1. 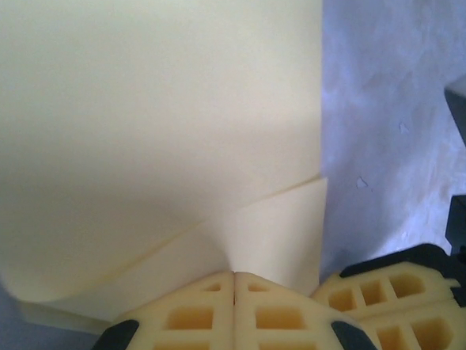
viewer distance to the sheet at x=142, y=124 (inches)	2.7
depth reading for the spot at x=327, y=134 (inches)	4.8
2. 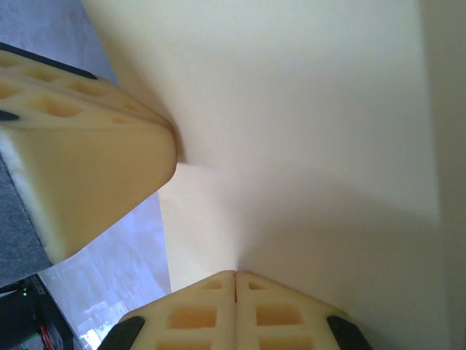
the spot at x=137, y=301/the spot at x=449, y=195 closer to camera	spot at x=449, y=195
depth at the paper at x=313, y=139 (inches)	2.5
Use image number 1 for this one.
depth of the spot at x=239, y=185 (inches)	3.6
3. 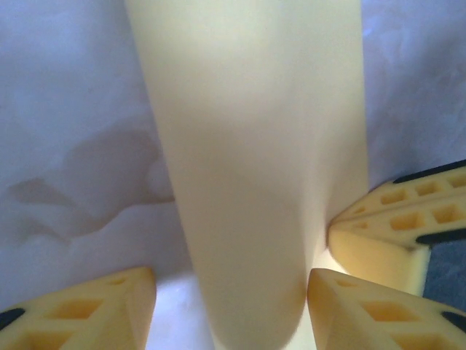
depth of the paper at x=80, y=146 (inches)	3.0
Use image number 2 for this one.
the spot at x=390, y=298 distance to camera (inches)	2.4
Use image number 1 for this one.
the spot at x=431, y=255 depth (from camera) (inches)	4.5
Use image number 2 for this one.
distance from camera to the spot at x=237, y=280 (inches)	3.3
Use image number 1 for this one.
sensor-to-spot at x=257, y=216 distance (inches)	3.9
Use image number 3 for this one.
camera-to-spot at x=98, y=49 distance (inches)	2.9
